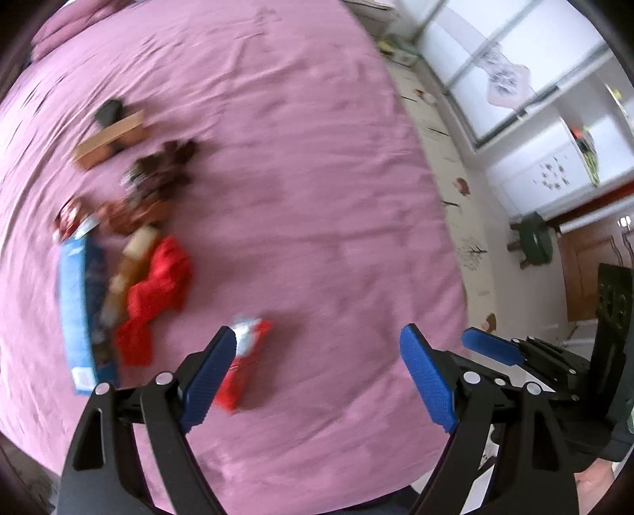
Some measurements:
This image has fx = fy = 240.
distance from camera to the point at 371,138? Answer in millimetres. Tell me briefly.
Approximately 350 mm.

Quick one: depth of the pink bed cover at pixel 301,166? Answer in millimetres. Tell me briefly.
Depth: 303 mm.

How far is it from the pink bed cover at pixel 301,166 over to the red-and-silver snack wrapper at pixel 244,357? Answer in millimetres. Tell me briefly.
It comes to 239 mm.

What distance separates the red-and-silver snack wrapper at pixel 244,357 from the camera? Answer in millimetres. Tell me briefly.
214 mm.

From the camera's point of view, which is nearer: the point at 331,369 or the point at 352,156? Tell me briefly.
The closer one is the point at 331,369.

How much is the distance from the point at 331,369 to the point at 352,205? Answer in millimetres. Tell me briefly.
Best guess: 203 mm.

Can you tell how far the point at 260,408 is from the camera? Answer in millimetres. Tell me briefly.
Maybe 225 mm.

